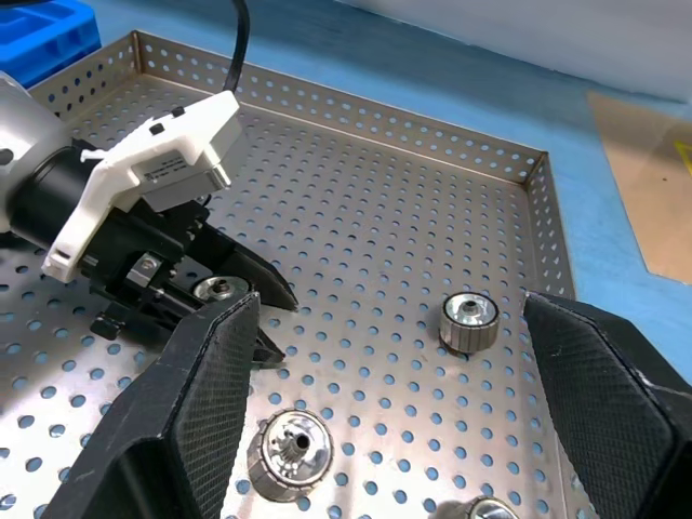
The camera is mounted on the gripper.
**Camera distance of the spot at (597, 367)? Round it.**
approximately 7 cm

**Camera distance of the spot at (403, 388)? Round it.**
approximately 25 cm

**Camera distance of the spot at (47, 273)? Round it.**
approximately 17 cm

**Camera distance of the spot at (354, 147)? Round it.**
approximately 40 cm

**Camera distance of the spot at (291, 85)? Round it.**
approximately 40 cm

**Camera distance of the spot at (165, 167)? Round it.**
approximately 16 cm

